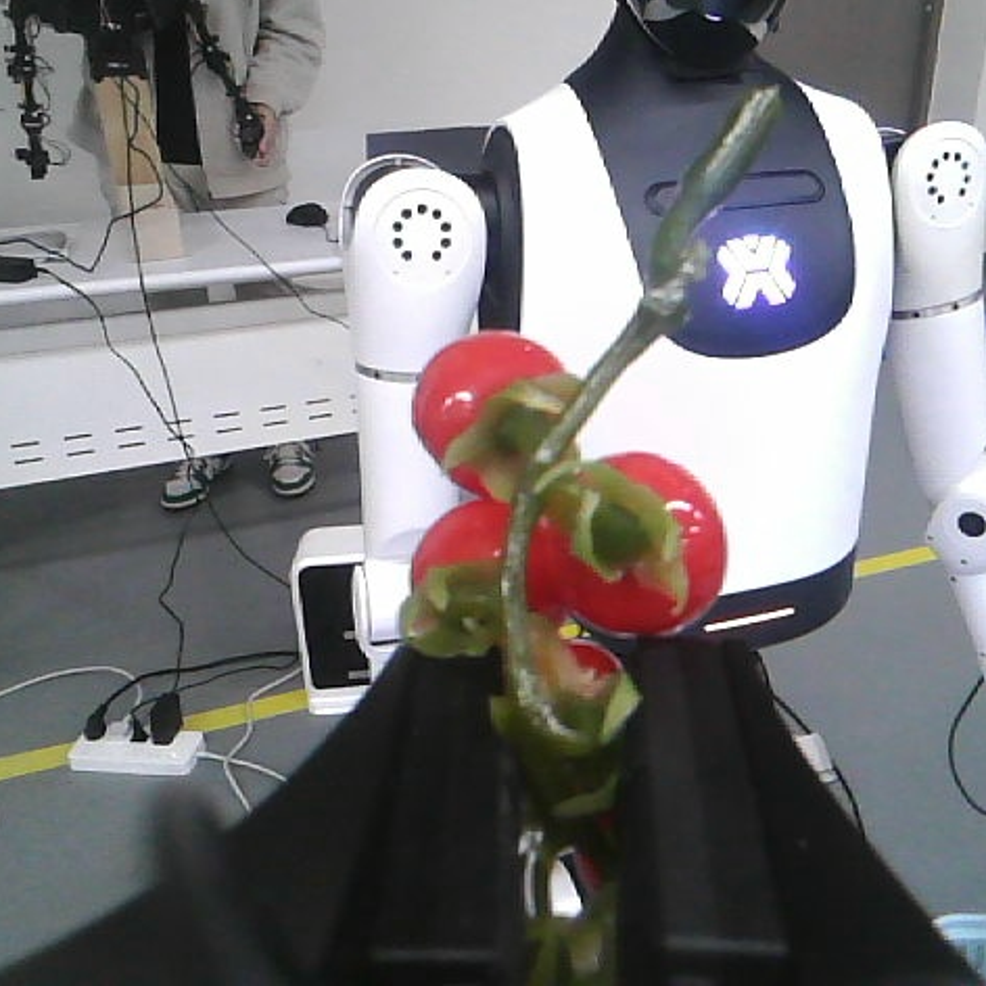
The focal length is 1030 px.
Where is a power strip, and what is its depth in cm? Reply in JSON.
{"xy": [113, 755], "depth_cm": 185.5}
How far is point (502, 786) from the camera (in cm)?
9.5
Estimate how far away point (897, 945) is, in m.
0.08
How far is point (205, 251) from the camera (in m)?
2.08
